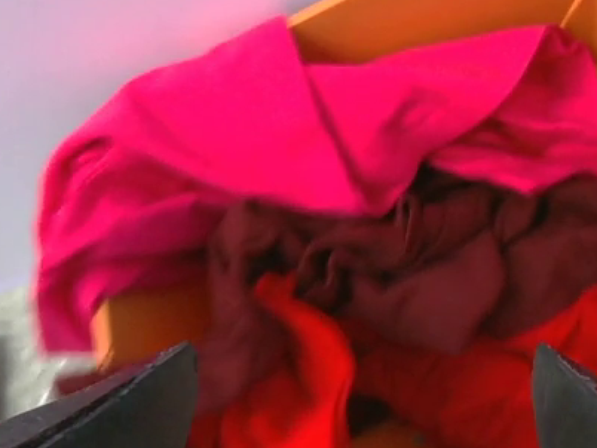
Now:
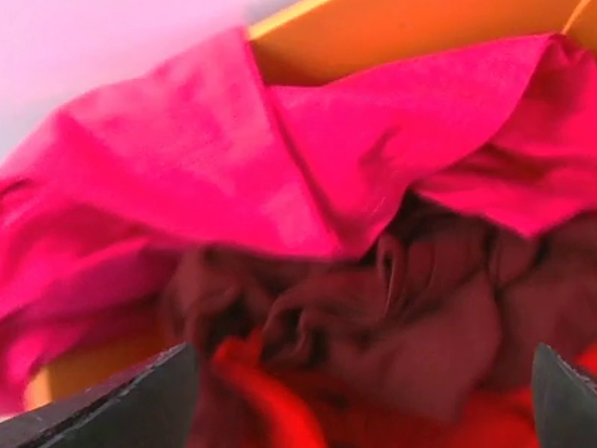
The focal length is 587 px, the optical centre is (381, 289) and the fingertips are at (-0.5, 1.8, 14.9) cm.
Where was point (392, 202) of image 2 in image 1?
[410, 168]
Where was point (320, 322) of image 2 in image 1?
[346, 262]
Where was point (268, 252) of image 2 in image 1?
[302, 207]
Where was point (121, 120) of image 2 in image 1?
[180, 93]
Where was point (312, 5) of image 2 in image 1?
out of view
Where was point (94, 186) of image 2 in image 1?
[155, 146]
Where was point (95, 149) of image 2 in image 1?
[158, 116]
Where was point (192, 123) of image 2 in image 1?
[240, 96]
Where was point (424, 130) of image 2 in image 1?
[438, 104]
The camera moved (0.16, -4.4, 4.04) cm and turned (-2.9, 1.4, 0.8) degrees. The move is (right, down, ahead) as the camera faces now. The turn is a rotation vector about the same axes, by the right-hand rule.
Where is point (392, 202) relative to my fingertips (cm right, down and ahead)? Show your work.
In image 1: (410, 168)
Lens distortion: small
With the camera's turn undone = (410, 168) rotated by (2.9, -1.4, -0.8) degrees = (394, 136)
Disparity in y = 136 - 202 = -66 px
Pixels from centre = 136 - 289 = -153 px
Depth = (focal length × move down - pixels from centre × move ahead) / disparity = (587 × (-4.4) - (-153) × 4.04) / (-66) = (-2582.8 - (-618.12)) / (-66) = -1964.68 / (-66) = 29.8 cm
Right of the camera = (x - centre x) × depth / focal length = (392 - 381) × 29.8 / 587 = 0.6 cm
Down from the camera = (y - centre y) × depth / focal length = (202 - 289) × 29.8 / 587 = -4.4 cm
From the fingertips = (right, down, depth) - fingertips = (0.6, -4.4, 29.8) - (-0.5, 1.8, 14.9) = (1.1, -6.2, 14.9) cm
Between the fingers? no
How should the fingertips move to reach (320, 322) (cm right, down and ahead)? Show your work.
In image 1: (346, 262)
Lens distortion: small
With the camera's turn undone = (346, 262) rotated by (2.9, -1.4, -0.8) degrees = (331, 233)
Disparity in y = 233 - 322 = -89 px
Pixels from centre = 233 - 289 = -56 px
Depth = (focal length × move down - pixels from centre × move ahead) / disparity = (587 × (-4.4) - (-56) × 4.04) / (-89) = (-2582.8 - (-226.24)) / (-89) = -2356.56 / (-89) = 26.5 cm
Right of the camera = (x - centre x) × depth / focal length = (320 - 381) × 26.5 / 587 = -2.8 cm
Down from the camera = (y - centre y) × depth / focal length = (322 - 289) × 26.5 / 587 = 1.5 cm
From the fingertips = (right, down, depth) - fingertips = (-2.8, 1.5, 26.5) - (-0.5, 1.8, 14.9) = (-2.3, -0.3, 11.6) cm
Between the fingers? no
